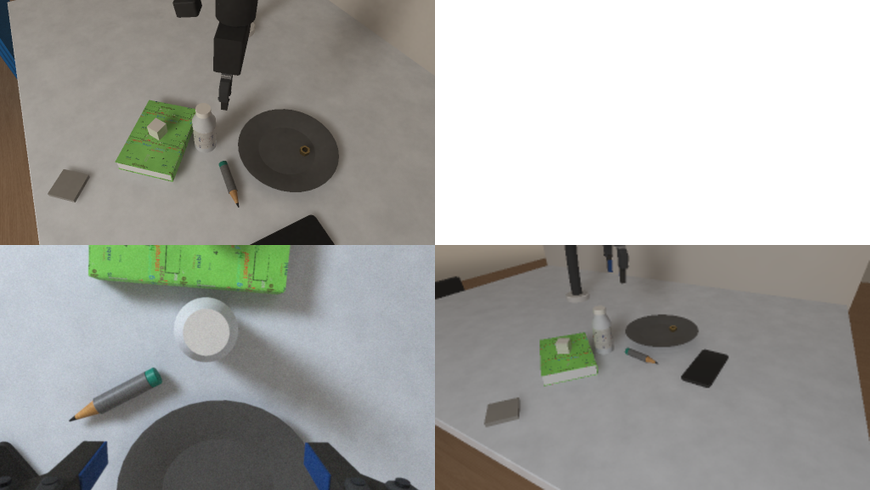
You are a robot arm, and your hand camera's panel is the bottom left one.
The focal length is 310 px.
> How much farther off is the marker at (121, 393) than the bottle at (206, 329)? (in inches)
4 inches
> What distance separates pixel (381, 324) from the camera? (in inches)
13 inches
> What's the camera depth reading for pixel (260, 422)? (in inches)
13 inches
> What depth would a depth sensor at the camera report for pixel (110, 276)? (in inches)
11 inches
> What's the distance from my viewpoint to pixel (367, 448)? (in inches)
14 inches
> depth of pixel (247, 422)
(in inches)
13 inches
